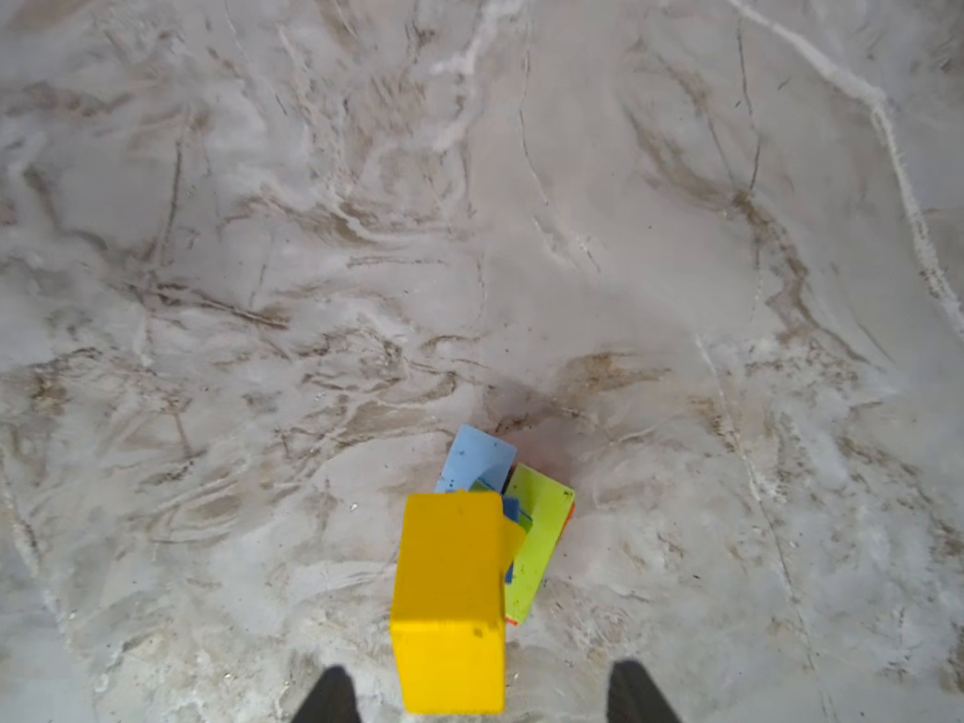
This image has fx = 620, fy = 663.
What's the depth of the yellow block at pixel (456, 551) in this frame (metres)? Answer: Somewhere near 0.171 metres.
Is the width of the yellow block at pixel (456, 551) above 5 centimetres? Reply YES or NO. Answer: NO
